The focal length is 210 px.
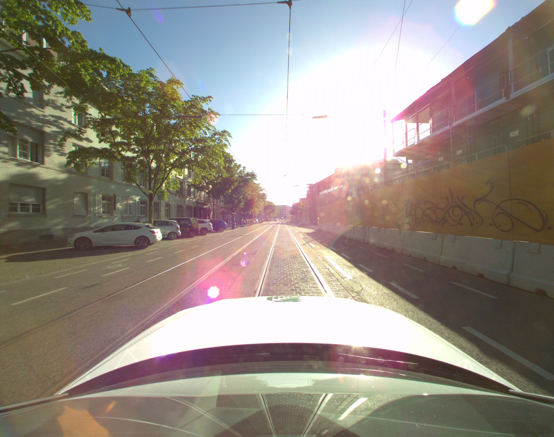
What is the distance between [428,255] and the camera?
711cm

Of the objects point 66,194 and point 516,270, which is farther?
point 66,194

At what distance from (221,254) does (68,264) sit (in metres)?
5.41

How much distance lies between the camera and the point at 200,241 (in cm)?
1538

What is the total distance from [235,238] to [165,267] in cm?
982

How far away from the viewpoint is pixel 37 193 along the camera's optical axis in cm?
1205

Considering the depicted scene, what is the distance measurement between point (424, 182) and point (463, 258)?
2836mm

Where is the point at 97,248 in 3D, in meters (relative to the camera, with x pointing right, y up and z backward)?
(-10.28, -1.71, -11.63)

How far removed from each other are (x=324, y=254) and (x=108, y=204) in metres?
18.2

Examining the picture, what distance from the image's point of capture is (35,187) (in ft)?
39.1

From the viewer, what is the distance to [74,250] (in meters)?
10.7

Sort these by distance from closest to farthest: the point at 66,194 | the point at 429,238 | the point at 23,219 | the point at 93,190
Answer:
the point at 429,238 → the point at 23,219 → the point at 66,194 → the point at 93,190

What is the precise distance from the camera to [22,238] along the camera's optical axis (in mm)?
11213

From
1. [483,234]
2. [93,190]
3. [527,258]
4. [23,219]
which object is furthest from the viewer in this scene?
[93,190]

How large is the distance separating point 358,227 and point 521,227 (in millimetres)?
9542

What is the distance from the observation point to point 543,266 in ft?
13.4

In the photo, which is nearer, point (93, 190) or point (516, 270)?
point (516, 270)

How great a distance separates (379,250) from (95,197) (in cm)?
1969

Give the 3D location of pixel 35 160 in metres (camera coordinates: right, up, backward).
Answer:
(-14.56, 3.32, -12.32)

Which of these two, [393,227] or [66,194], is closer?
[393,227]

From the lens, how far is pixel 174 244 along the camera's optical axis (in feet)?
45.5

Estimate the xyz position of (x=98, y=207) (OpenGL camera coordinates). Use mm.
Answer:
(-13901, 719, -15772)

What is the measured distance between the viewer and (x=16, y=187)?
1106 centimetres
